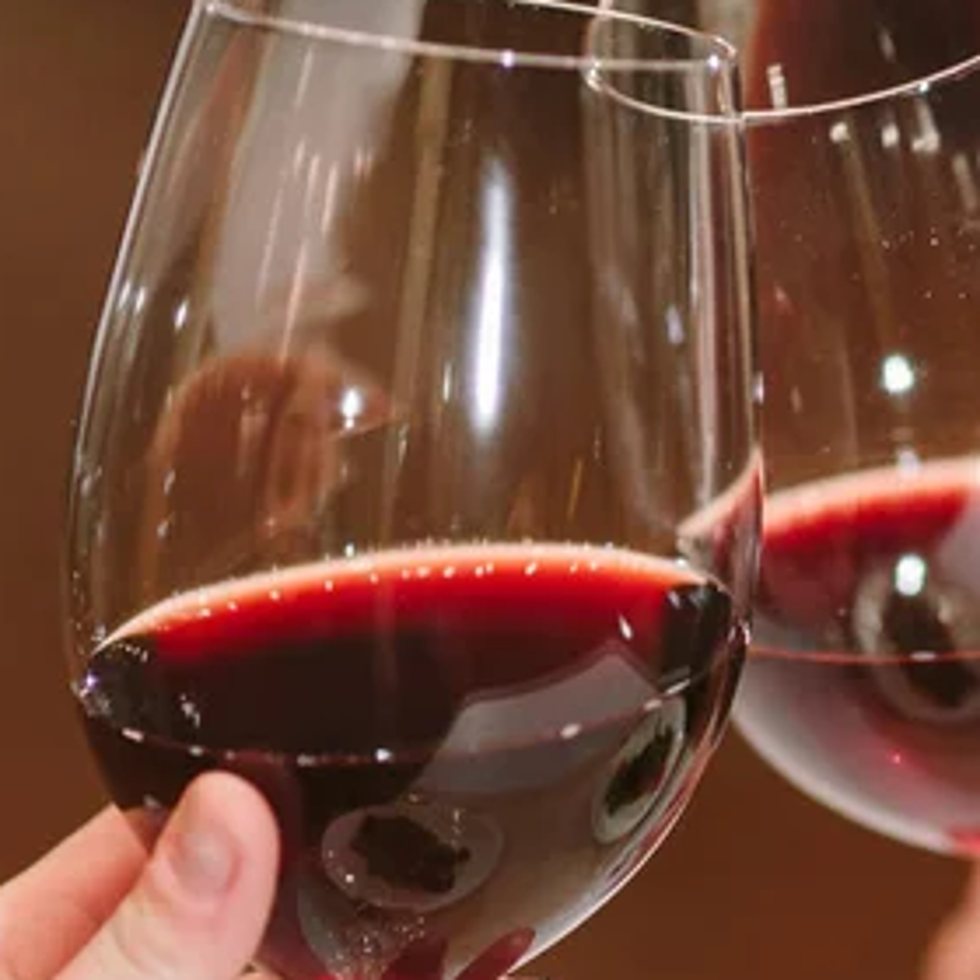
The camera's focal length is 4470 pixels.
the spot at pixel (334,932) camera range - 0.541 meters
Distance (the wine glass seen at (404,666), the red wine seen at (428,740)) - 0.009 meters
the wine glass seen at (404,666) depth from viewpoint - 0.518 meters
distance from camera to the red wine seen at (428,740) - 0.521 meters
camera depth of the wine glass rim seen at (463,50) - 0.515 meters
